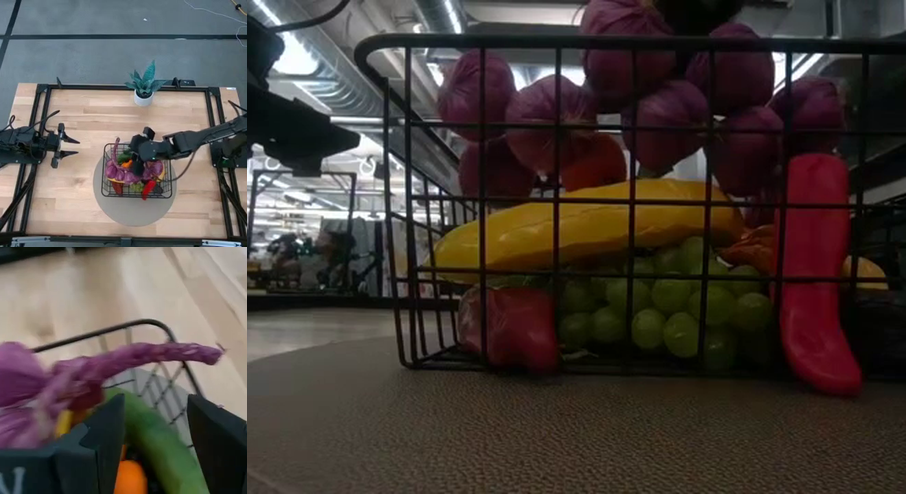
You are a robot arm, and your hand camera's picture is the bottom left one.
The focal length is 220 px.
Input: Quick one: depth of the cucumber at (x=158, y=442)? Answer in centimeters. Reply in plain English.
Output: Estimated at 19.4 centimeters.
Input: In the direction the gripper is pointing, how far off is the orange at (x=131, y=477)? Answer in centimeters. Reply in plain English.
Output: 3.2 centimeters more.
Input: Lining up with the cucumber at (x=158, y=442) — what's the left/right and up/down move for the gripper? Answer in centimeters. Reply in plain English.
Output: About 0.8 centimeters to the right and 7.3 centimeters down.
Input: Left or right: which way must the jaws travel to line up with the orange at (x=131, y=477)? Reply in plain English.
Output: Left, as far as I can tell.
